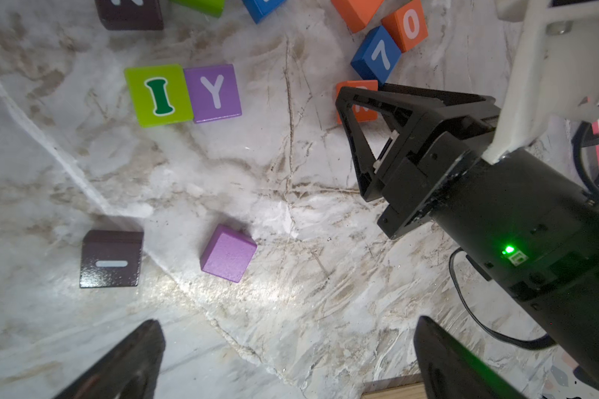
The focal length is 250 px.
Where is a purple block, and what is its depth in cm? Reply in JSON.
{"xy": [211, 81], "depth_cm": 15.1}
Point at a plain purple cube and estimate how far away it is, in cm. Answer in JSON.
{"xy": [231, 248], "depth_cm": 17.8}
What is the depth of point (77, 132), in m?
0.142
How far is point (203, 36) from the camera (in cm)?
15.7
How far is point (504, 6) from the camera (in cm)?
10.5
